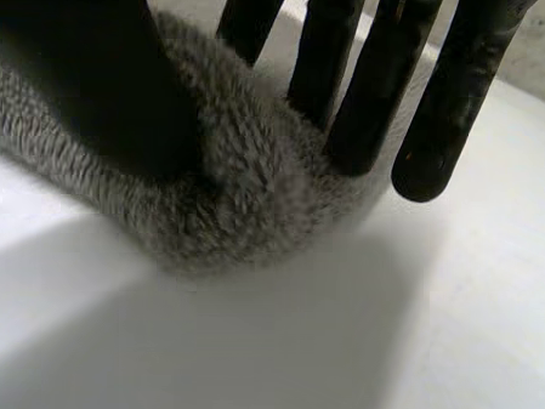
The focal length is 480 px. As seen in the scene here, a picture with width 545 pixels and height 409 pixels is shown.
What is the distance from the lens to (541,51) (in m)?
0.58

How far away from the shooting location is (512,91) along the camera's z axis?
566 mm

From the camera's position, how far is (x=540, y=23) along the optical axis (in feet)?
1.86

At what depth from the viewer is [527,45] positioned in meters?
0.58
